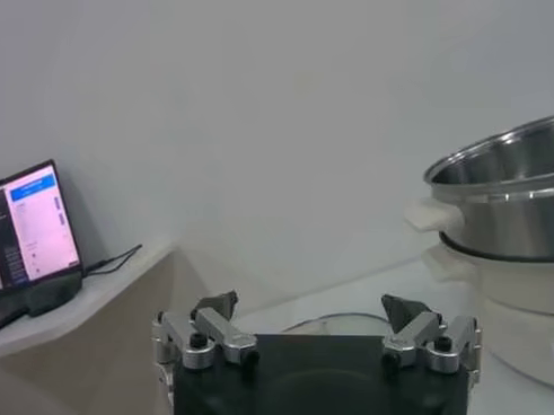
Between the spot at 122,203 and the spot at 489,87, which is further from where the shot was taken?
The spot at 122,203, I'd say.
Checking: how far is the spot at 257,248 from the spot at 248,23?
Around 0.444 m.
dist the spot at 343,179 to the spot at 313,49?
Looks like 0.253 m.
